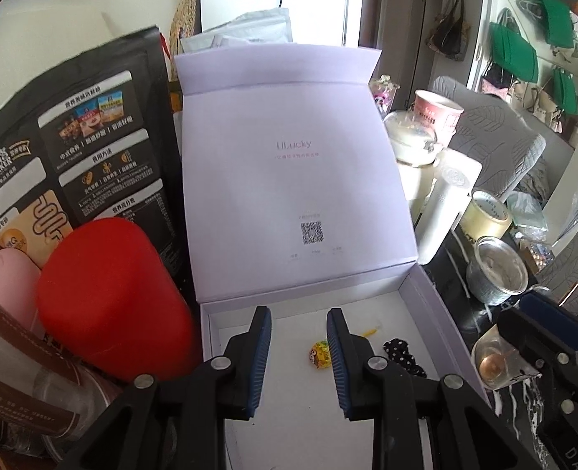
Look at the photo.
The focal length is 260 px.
**Tell which is farther away: pixel 344,360 or pixel 320,137.
(A) pixel 320,137
(B) pixel 344,360**
A

**Where along the depth axis is pixel 256,140, counting from the camera?
(A) 0.464 metres
(B) 0.241 metres
(C) 0.894 metres**
B

**How far back from the lens is pixel 482,153?
(A) 0.481 metres
(B) 1.395 metres
(C) 0.282 metres
(D) 0.819 metres**
A

**Which object lies further away from the lens, pixel 476,154 or pixel 220,196?
(A) pixel 476,154
(B) pixel 220,196**
A

**distance from camera to pixel 383,194?
(A) 0.249 metres
(B) 0.129 metres
(C) 0.484 metres**
A

**How far off is pixel 482,153 from pixel 256,140?
(A) 0.575 metres
(B) 0.170 metres
(C) 0.312 metres
(D) 0.092 metres**
A

**need distance pixel 383,194 to pixel 320,137
(A) 0.087 metres
(B) 0.175 metres**
A

**How far is pixel 220,196 away from pixel 344,360?
(A) 0.112 metres
(B) 0.307 metres
(C) 0.186 metres
(D) 0.508 metres**
C

